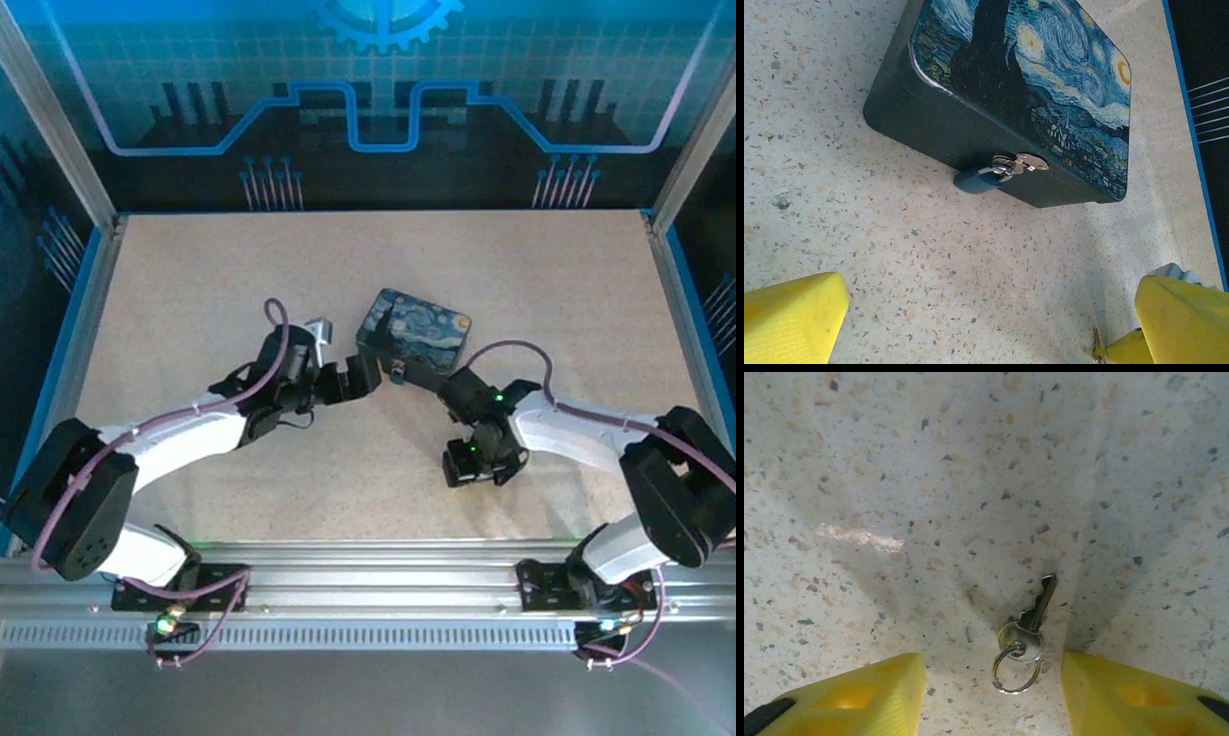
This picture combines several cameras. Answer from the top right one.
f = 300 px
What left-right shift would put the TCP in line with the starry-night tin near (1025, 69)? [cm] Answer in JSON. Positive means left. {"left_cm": -1.8}
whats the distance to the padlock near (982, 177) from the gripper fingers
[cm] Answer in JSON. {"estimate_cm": 10.7}
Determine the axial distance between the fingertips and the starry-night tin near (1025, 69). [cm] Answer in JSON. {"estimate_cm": 10.4}
